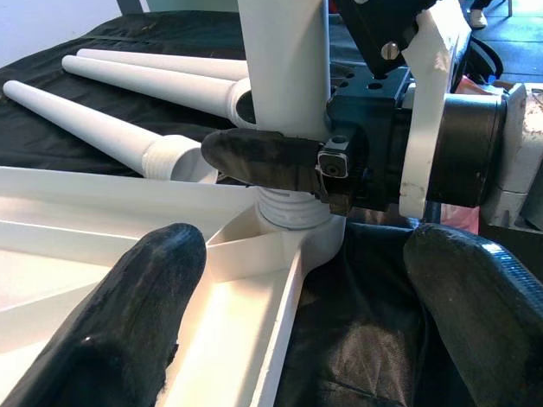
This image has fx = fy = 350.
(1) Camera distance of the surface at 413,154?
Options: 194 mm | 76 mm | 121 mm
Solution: 121 mm
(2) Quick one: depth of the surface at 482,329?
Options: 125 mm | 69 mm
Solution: 69 mm
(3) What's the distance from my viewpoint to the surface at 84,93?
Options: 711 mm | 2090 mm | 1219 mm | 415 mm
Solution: 415 mm
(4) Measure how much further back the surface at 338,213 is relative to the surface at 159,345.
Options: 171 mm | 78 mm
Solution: 78 mm
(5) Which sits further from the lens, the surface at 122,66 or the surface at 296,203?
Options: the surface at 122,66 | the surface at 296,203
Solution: the surface at 122,66
